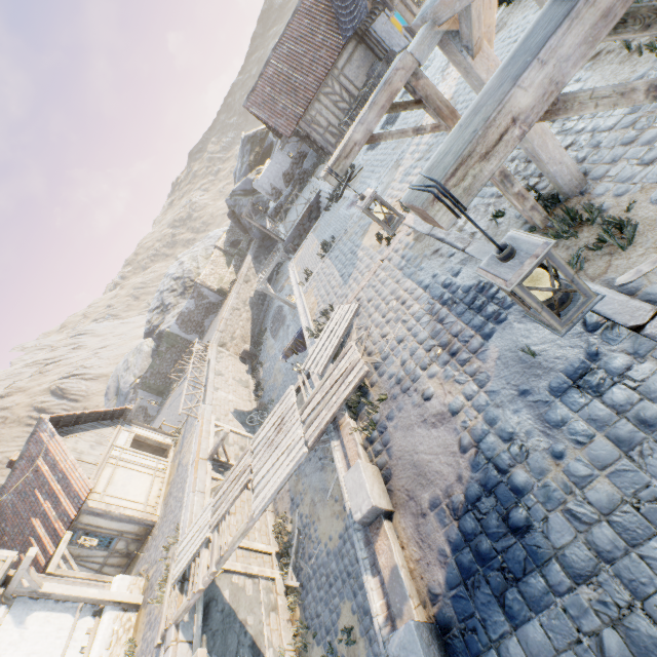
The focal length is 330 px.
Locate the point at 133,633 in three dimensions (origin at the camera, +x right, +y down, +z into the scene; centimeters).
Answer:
(-602, 945, 1016)

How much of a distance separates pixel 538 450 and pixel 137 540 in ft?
55.0

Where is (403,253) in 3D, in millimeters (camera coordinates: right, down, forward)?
(1770, -1770, 7707)

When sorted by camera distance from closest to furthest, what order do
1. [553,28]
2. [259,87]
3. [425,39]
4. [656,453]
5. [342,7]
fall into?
[553,28] → [656,453] → [425,39] → [342,7] → [259,87]

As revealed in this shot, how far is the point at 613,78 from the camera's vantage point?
16.4 ft

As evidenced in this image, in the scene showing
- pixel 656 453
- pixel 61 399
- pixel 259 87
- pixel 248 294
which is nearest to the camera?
pixel 656 453

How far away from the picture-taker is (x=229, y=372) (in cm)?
2278

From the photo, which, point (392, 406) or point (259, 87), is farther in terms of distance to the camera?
point (259, 87)

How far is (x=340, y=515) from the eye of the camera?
10.1 m

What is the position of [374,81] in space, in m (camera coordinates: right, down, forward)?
(2.46, -13.28, 17.67)

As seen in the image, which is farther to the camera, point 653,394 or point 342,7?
point 342,7

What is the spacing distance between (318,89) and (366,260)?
1437 centimetres

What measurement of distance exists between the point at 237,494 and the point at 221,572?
3639 mm

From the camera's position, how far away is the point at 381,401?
222 inches

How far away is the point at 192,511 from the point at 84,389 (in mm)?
56634

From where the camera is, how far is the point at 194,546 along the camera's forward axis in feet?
29.0

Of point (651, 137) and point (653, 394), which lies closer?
point (653, 394)

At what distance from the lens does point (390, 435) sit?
5242mm

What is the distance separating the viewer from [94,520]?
13.3m

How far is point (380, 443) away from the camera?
5344 millimetres

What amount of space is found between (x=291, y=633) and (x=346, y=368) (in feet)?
27.4

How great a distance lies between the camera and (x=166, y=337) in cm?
3256

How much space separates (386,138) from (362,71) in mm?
18601
